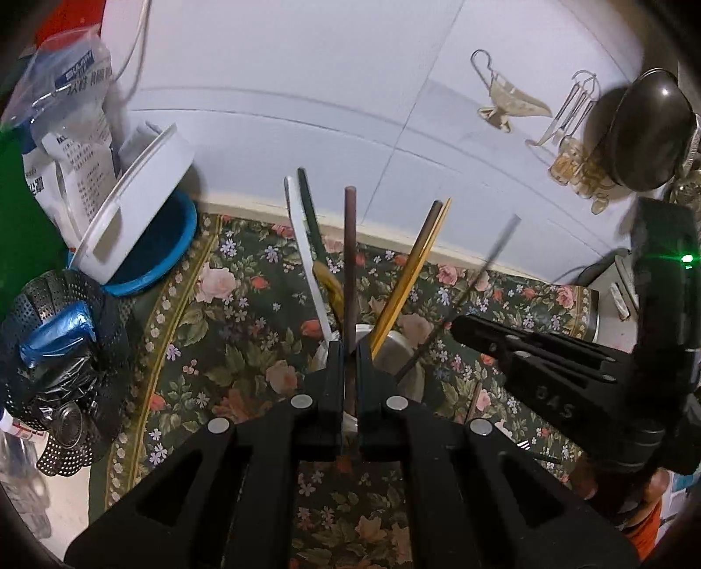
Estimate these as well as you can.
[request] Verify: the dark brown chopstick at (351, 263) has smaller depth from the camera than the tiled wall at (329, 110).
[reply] yep
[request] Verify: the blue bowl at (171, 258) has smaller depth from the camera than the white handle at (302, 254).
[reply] nope
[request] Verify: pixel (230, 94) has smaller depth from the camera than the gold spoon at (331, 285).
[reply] nope
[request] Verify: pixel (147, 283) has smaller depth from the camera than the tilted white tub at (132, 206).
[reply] nope
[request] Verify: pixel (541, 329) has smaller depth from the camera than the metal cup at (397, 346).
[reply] nope
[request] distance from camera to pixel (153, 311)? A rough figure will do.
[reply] 25 cm
